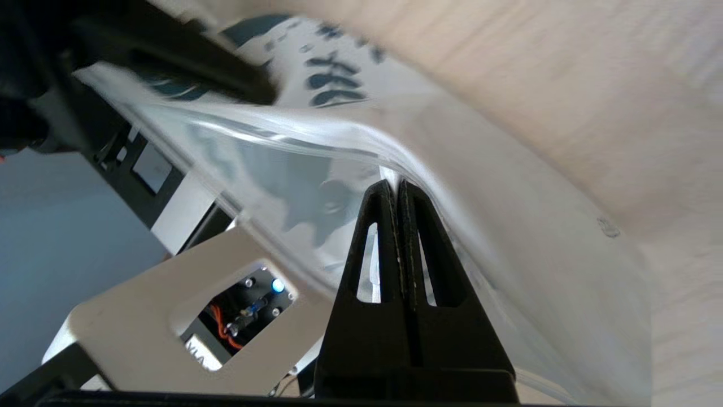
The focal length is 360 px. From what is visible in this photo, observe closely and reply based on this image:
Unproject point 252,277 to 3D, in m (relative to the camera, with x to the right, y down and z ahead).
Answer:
(-0.155, 0.101, 0.506)

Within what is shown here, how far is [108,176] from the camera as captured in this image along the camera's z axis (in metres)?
0.528

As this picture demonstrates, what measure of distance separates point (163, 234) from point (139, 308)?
0.256 m

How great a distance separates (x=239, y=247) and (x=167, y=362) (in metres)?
0.153

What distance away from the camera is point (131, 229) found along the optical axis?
3.633 feet

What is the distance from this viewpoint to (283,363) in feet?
1.086

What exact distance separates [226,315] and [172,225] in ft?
0.471

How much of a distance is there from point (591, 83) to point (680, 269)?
0.094m

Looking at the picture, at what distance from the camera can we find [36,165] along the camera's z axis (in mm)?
784

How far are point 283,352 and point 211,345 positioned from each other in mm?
186

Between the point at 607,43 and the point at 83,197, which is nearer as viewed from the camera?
the point at 607,43

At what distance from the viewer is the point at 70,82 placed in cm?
14.7

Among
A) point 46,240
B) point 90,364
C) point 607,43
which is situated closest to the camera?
point 607,43

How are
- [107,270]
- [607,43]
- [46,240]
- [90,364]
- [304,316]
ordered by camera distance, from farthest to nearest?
1. [107,270]
2. [46,240]
3. [304,316]
4. [90,364]
5. [607,43]

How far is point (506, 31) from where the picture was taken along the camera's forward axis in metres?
0.160

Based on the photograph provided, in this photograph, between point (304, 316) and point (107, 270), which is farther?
point (107, 270)

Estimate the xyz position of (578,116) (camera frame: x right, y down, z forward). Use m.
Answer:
(0.095, -0.039, 0.160)

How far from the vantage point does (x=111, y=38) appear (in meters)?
0.137

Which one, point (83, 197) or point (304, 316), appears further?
point (83, 197)

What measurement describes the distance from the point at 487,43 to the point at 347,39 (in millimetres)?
69

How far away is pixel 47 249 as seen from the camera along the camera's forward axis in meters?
0.880

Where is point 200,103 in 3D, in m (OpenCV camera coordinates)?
(-0.071, -0.044, 0.158)

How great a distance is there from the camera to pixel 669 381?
174 mm
